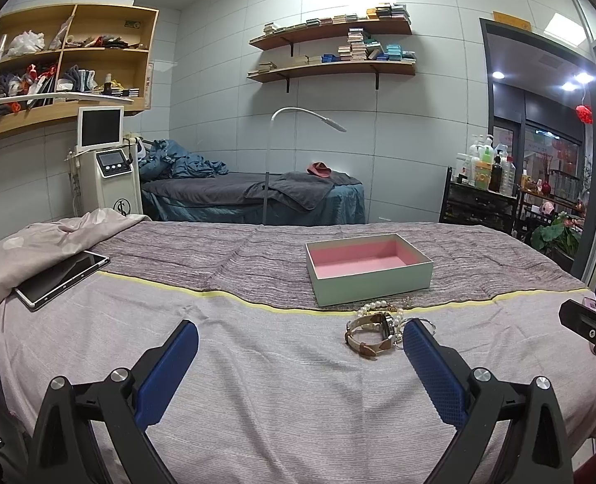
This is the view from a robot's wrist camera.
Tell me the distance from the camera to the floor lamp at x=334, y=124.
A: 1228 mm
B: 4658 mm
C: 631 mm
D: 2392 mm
A

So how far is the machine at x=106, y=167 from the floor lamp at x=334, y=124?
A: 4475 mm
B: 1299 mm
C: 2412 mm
B

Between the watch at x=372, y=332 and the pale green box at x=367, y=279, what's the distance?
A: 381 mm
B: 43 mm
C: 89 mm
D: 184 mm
C

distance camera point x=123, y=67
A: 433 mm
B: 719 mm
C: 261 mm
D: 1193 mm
D

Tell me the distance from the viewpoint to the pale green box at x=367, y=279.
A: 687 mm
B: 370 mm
B

